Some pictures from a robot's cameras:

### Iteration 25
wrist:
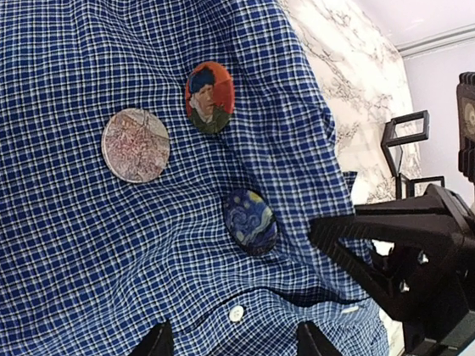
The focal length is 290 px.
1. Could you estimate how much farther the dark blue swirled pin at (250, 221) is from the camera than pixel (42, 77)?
5.7 cm
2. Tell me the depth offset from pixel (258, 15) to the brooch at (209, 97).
2.7 cm

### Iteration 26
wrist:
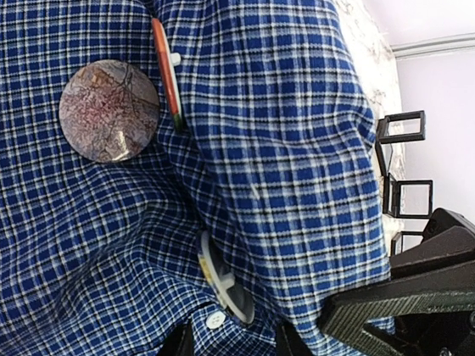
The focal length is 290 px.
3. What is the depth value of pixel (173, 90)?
9.0 cm
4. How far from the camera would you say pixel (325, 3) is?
8.3 cm
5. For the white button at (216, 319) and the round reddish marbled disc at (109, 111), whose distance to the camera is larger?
The white button

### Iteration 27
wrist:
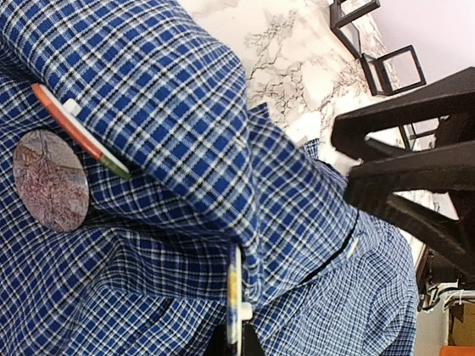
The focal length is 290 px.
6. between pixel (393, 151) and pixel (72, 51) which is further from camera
Pixel (393, 151)
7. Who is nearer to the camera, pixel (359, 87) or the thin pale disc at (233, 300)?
The thin pale disc at (233, 300)
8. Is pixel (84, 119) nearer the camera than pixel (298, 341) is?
Yes
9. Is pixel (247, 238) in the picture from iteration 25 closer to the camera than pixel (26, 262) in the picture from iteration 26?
No
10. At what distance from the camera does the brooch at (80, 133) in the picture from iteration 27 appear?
6.8 cm
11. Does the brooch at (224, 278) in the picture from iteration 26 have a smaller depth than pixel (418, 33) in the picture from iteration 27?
Yes
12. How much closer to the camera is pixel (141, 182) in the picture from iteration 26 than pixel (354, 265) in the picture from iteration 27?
15.4 cm
